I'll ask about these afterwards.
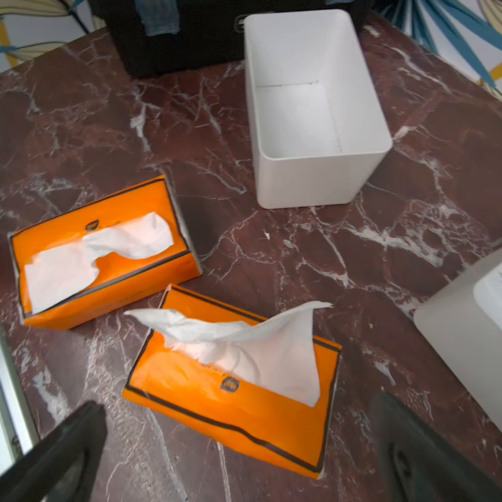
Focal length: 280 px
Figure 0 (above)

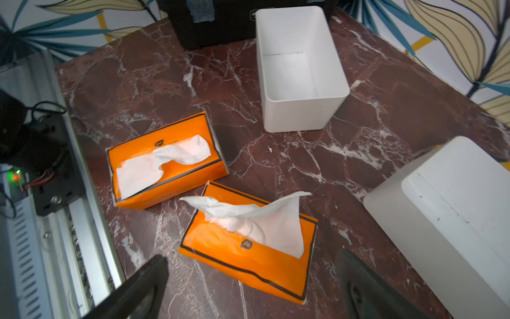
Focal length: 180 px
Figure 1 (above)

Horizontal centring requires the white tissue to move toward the right.
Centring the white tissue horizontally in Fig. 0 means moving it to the right.
